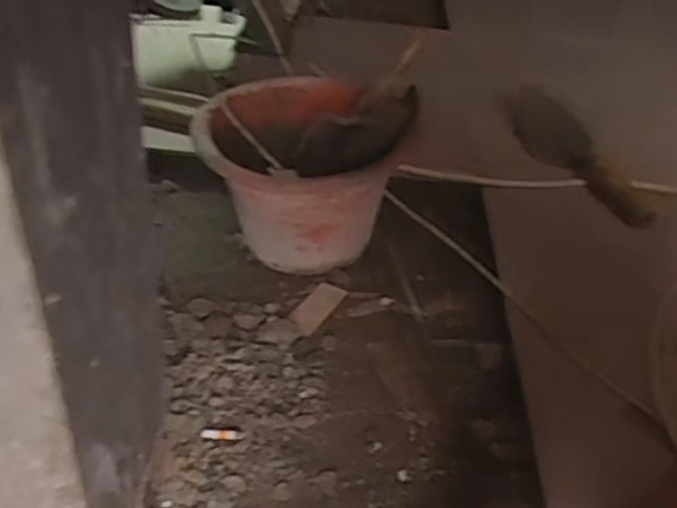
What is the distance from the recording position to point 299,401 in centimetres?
68.0

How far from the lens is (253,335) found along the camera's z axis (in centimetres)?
73.9

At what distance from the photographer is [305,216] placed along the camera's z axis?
74.9cm

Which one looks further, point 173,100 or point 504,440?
point 173,100

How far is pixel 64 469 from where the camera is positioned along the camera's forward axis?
0.990 feet

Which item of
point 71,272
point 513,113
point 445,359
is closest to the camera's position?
point 71,272

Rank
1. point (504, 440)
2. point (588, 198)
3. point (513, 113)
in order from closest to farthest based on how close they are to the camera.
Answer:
point (504, 440)
point (588, 198)
point (513, 113)

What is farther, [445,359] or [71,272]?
[445,359]

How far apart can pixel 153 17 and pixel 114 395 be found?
109.6 centimetres

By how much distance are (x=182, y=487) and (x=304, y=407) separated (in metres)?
0.138

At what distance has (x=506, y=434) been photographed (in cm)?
66.4

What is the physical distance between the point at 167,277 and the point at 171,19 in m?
0.715

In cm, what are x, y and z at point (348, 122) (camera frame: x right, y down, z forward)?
(1.2, -15.7, 84.5)

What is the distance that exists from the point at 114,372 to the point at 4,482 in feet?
0.218

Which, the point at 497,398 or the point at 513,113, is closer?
the point at 497,398

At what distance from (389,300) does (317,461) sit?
0.230m

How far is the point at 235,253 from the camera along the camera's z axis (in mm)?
854

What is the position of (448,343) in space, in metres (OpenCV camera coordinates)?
(0.118, 0.097, 0.759)

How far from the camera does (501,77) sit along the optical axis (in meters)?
1.288

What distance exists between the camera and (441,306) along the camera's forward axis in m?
0.799

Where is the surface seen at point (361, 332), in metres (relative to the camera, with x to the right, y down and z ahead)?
(0.024, 0.084, 0.758)

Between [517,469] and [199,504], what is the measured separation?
279mm

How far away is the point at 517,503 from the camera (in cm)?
60.1
